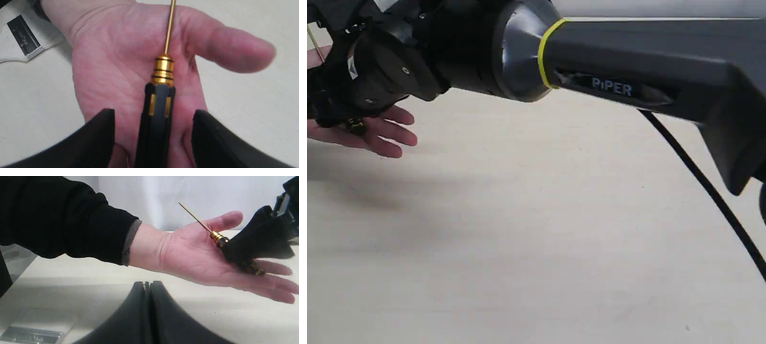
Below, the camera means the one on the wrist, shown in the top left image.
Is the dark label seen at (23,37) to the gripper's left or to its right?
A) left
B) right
A
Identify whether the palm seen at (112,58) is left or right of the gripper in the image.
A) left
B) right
A
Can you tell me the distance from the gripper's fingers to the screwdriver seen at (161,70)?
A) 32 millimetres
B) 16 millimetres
A
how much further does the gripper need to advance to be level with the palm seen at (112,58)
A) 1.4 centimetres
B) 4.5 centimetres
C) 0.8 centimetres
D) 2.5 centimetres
D
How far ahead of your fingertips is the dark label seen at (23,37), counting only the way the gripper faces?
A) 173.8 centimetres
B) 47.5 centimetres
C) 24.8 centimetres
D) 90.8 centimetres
C
